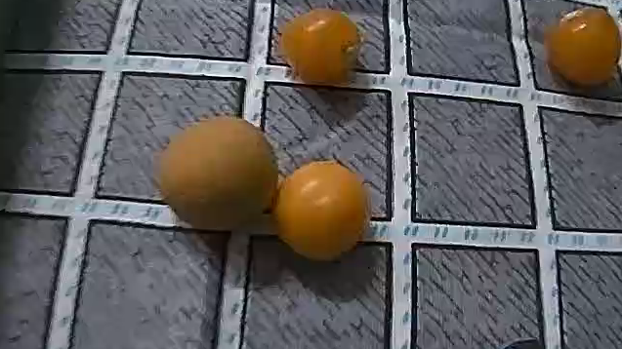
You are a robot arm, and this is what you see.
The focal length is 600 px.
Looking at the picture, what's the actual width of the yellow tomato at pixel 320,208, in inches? about 0.9 in
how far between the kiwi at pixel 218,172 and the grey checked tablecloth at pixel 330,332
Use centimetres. about 4.5 cm
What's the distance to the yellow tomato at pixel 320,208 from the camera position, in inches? about 5.1 in
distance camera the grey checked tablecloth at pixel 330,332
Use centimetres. about 13.3 cm
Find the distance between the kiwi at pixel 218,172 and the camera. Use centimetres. about 12.9 cm
